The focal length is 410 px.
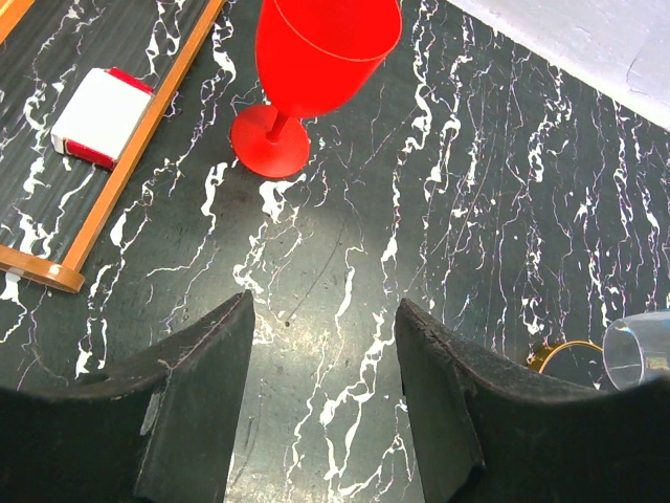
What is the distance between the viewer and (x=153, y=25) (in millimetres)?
366

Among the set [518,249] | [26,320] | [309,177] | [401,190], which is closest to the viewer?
[26,320]

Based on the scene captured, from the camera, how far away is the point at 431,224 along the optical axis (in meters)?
0.431

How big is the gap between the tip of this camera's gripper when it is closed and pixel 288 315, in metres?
0.209

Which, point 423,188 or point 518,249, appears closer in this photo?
point 423,188

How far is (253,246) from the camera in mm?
356

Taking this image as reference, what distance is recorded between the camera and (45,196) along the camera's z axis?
0.305 metres

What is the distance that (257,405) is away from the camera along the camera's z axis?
32.7 cm

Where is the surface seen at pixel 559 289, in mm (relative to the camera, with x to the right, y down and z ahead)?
(272, 41, 477)

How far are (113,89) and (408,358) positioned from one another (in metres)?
0.322

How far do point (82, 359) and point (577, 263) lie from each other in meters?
0.529

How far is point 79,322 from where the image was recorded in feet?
0.969

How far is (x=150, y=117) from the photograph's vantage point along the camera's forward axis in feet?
1.049

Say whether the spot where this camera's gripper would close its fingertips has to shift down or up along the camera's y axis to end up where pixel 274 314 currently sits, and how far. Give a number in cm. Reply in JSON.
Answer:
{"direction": "down", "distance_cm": 3.2}

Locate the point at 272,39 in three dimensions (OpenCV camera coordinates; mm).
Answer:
(-32, -125, 238)

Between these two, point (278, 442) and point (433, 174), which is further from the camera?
point (433, 174)

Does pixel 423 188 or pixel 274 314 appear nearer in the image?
pixel 274 314

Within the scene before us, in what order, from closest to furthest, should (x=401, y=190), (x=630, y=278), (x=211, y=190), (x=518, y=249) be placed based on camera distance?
(x=211, y=190) < (x=401, y=190) < (x=518, y=249) < (x=630, y=278)

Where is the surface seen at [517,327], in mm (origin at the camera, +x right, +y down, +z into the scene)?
(206, 79, 442)

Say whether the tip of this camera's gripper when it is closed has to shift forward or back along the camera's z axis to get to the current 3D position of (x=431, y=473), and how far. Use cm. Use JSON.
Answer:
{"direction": "back", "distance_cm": 5.3}

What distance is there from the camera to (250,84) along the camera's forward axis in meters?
0.391

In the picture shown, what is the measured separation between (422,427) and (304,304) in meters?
0.259

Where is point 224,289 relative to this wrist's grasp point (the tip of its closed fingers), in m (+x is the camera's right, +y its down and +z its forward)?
(-0.083, 0.010, 0.189)

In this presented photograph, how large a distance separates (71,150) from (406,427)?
0.359 meters

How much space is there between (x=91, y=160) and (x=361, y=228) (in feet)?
0.775

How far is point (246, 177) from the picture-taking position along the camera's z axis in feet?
1.206

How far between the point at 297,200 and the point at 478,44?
1.139 ft
